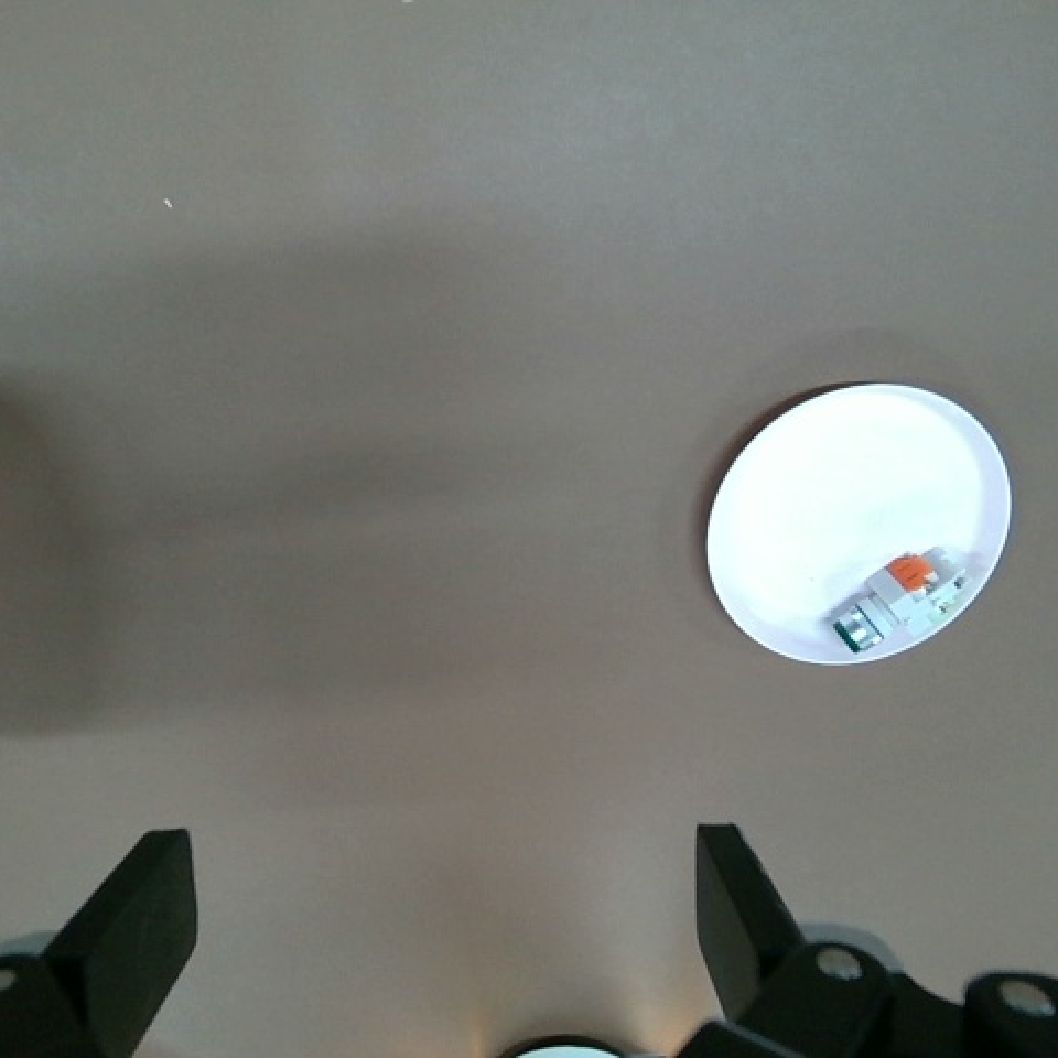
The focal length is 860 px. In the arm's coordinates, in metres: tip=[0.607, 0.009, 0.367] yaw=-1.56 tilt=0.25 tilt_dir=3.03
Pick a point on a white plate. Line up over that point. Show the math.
White plate: at (829, 497)
Where the gripper would land: (494, 408)
Error right in the picture ≈ 0.208 m
Error up in the picture ≈ -0.057 m
Picture right, in the arm's axes = (cos(yaw), sin(yaw)) = (cos(-1.56), sin(-1.56)) = (0.011, -1.000)
Picture up, in the arm's axes = (-sin(yaw), cos(yaw)) = (1.000, 0.011)
Move = error right × picture right + error up × picture up = 0.208 × (0.011, -1.000) + (-0.057) × (1.000, 0.011) = (-0.055, -0.209) m
New position = tip + move = (0.607, 0.009) + (-0.055, -0.209) = (0.552, -0.200) m
Distance to move = √((-0.055)² + (-0.209)²) = 0.216 m
Lined up already (within 0.02 m)? 0.216 ≥ 0.02, so no
